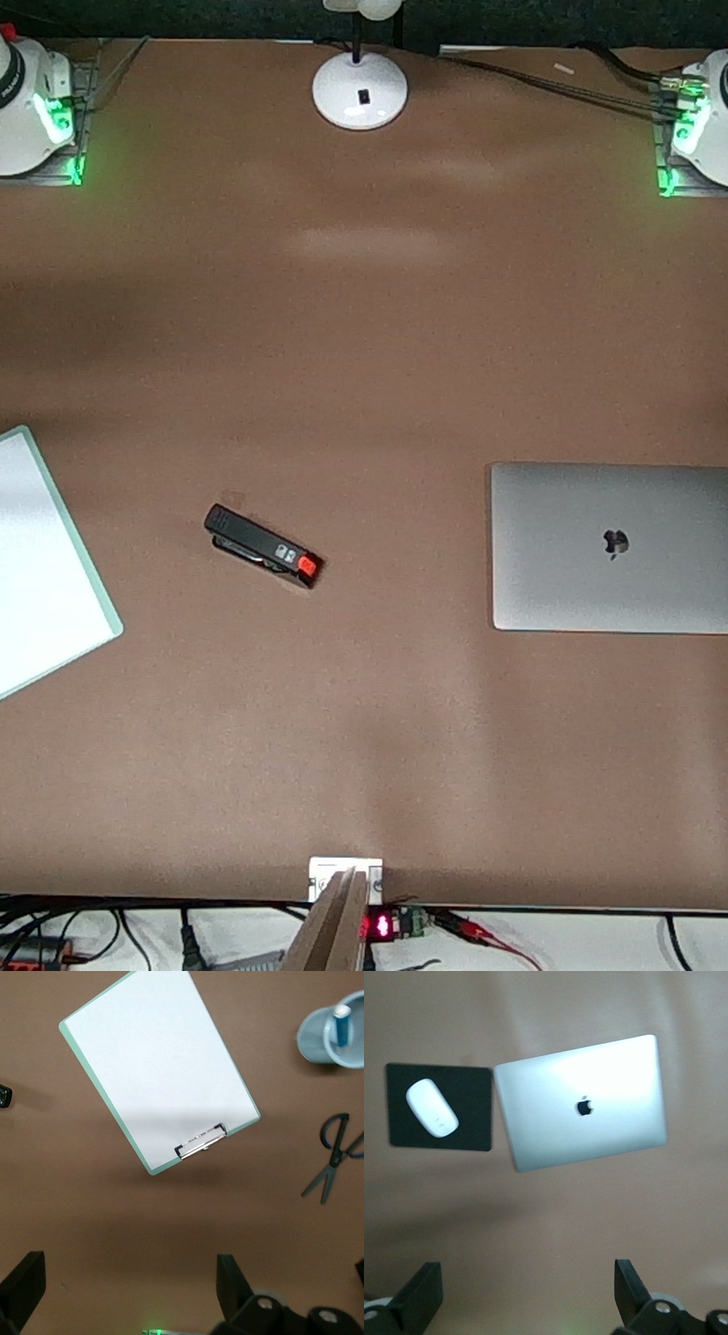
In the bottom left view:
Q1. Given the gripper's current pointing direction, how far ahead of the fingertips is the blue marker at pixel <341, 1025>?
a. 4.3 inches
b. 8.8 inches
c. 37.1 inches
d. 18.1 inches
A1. b

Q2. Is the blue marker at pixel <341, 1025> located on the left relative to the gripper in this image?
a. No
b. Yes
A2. a

